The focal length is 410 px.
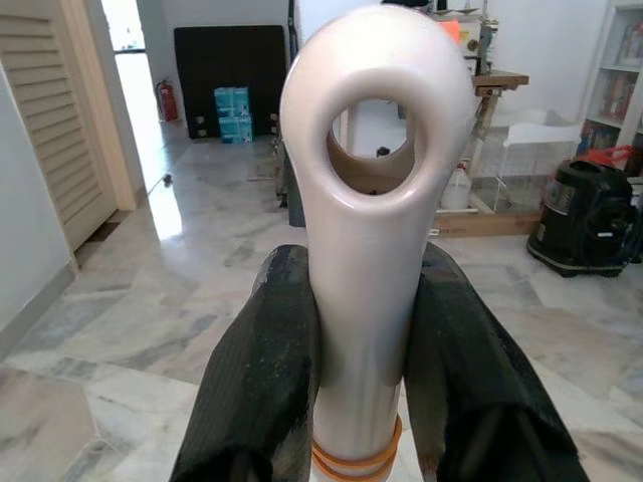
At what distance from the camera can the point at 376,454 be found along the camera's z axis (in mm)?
97

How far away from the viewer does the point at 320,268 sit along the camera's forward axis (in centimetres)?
7.2

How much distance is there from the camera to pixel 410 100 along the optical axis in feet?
0.207

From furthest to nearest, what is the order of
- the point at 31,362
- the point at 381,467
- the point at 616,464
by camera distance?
the point at 31,362, the point at 616,464, the point at 381,467

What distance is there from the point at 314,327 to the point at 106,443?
1130 millimetres

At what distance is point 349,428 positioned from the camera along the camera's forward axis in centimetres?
9.1

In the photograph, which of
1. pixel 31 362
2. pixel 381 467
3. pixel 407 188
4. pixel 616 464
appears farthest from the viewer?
pixel 31 362

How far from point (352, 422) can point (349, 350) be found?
0.023m

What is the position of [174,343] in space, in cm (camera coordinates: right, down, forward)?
(-46.5, 32.5, 125.1)

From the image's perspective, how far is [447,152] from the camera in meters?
0.066

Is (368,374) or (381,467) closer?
(368,374)

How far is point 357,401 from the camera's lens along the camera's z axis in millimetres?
85

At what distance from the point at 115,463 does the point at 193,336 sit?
416 millimetres

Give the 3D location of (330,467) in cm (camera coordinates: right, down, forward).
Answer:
(0.1, 5.6, 10.0)

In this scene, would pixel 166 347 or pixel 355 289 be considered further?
pixel 166 347

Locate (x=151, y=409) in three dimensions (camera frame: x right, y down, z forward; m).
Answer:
(-0.447, 0.438, 1.040)

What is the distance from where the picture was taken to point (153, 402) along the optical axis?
1059mm

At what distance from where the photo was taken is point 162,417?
1.019 meters

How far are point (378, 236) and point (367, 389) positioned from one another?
0.121ft

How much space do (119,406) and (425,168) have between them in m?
1.211

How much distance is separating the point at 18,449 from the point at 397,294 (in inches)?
48.78

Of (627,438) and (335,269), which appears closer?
(335,269)

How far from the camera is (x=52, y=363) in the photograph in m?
1.191
